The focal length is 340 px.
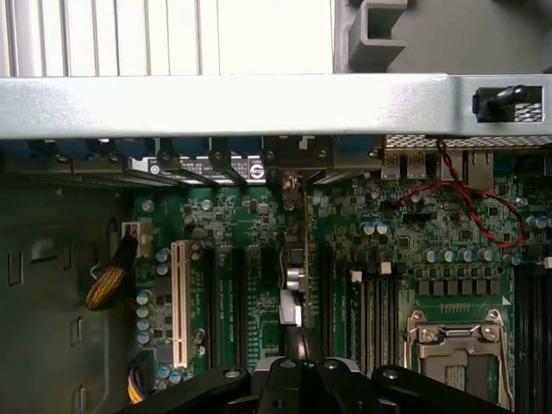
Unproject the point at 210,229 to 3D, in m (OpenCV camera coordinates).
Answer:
(-0.046, 0.013, 0.243)

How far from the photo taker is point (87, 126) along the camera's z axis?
9.2 centimetres

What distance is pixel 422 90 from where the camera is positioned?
0.304ft

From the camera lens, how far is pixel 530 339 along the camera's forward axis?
24.6cm

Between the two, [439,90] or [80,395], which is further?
[80,395]

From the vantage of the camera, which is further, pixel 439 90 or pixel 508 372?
pixel 508 372

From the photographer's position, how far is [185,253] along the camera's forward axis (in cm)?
22.9

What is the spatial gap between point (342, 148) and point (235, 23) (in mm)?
189

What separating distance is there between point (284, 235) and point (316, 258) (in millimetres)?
28

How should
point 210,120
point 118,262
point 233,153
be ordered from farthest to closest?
point 118,262 → point 233,153 → point 210,120

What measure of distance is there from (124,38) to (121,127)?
0.22 metres

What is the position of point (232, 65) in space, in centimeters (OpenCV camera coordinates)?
(-3.3, -11.2, 26.0)

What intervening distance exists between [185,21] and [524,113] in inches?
9.78

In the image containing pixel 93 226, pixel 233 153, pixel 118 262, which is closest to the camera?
pixel 233 153

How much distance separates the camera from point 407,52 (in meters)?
0.26

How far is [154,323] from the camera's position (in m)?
0.24

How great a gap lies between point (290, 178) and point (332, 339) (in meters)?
0.13

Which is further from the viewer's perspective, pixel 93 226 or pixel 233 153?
pixel 93 226

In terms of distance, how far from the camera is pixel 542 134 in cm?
9.5

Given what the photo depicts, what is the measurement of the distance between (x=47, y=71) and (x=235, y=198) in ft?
0.59

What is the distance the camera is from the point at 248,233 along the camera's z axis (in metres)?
0.24

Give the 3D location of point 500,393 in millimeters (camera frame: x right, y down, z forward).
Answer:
(165, 134, 246)

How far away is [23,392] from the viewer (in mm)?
144
